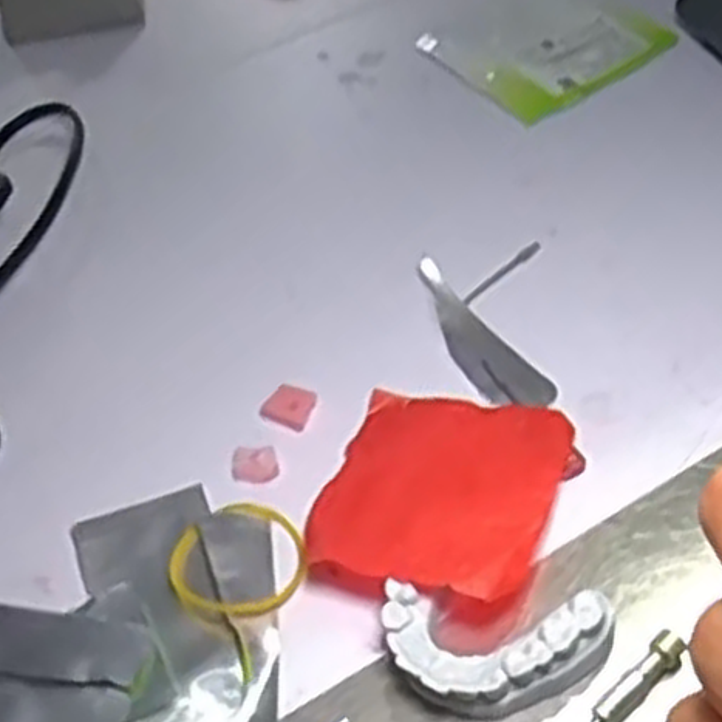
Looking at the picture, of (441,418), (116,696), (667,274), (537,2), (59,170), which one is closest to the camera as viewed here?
(116,696)

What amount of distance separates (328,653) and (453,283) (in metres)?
0.154

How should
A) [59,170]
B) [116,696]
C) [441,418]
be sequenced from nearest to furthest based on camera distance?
[116,696] < [441,418] < [59,170]

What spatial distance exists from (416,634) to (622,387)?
121 millimetres

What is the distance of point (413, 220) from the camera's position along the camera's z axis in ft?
1.469

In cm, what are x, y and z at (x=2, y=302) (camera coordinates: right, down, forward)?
(-12.9, -2.0, 43.0)

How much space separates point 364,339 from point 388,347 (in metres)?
0.011

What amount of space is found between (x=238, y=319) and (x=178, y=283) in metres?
0.031

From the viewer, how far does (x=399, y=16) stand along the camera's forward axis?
21.35 inches

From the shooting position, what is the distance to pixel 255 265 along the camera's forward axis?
1.458ft

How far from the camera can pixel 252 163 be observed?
48.9 cm

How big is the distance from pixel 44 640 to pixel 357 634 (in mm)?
90

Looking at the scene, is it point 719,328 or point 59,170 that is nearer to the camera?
point 719,328

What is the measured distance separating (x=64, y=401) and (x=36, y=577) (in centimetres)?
7.1

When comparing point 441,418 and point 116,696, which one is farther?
point 441,418

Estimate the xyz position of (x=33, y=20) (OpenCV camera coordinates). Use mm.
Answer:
(-149, -155, 557)

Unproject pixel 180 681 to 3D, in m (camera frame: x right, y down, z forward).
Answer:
(-0.051, 0.091, 0.323)

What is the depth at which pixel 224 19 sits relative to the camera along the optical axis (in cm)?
56.2

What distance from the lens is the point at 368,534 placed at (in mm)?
334

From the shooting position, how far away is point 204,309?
0.432 metres

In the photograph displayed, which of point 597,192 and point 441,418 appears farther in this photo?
point 597,192

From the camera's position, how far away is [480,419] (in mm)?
369

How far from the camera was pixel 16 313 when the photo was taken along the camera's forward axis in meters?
0.427
